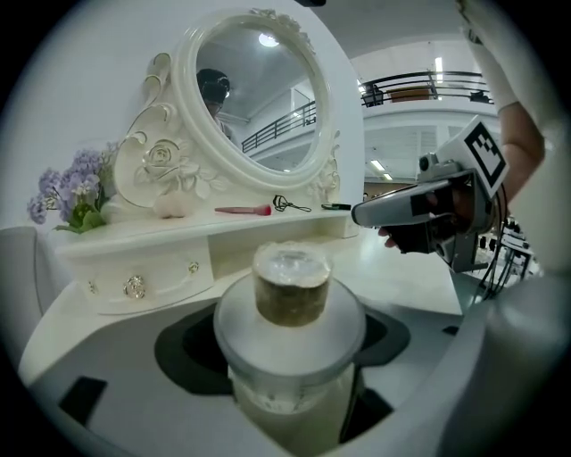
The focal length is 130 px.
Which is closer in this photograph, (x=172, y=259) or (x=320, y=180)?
(x=172, y=259)

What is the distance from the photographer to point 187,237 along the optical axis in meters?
0.115

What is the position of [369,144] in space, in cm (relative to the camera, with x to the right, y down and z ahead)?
(214.1, -218.0, 279.8)

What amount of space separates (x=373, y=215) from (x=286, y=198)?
0.855 feet

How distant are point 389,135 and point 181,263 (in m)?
3.649

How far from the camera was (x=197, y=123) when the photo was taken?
0.172 m

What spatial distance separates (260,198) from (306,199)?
0.169 metres

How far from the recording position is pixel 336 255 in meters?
0.281

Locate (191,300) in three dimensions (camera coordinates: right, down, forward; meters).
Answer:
(-0.114, 0.086, 0.131)

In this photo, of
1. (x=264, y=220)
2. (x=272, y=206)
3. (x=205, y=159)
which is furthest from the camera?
(x=272, y=206)

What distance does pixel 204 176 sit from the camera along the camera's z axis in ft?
0.717

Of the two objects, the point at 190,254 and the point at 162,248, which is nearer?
the point at 162,248

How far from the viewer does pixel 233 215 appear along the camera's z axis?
0.660 feet

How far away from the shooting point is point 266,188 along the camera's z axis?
0.998ft

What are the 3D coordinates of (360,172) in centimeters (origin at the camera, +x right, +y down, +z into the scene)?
(48.7, -36.8, 77.8)

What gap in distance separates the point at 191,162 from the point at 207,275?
19.5 cm

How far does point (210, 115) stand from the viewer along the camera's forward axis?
18.4 cm

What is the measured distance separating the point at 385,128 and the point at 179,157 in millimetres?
3300

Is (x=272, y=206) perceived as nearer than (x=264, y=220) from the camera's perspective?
No

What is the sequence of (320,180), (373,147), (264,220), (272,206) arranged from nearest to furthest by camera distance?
(264,220)
(272,206)
(320,180)
(373,147)

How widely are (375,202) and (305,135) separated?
3.907 metres

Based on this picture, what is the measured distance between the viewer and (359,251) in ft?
1.008

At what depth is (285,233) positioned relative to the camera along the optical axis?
362mm
